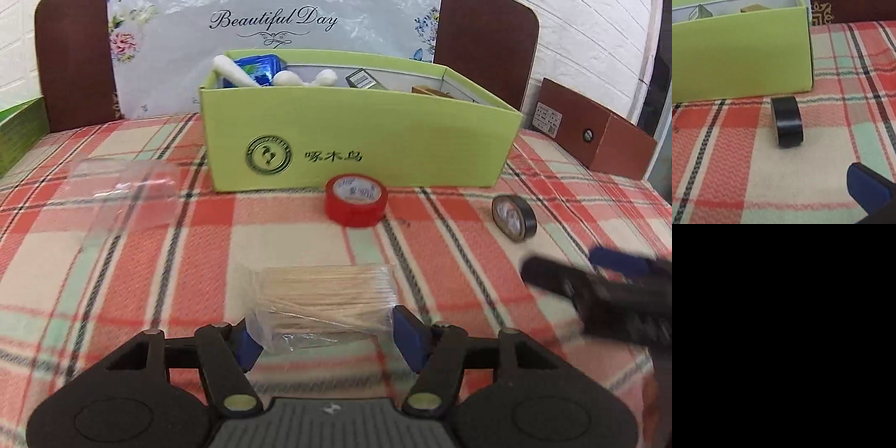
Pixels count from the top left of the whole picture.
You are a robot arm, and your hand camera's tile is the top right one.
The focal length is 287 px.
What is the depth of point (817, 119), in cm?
24.0
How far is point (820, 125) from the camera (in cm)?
23.4
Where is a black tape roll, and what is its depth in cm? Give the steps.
Pixel: (787, 122)
Endpoints: (783, 97), (792, 147)
Apparent size = sqrt((792 - 783)^2 + (147 - 97)^2) = 51 px
Physical size ≈ 4.0 cm
Depth = focal length * physical size / apparent size = 287 * 4.0 / 51 = 22.5 cm
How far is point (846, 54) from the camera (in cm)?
34.3
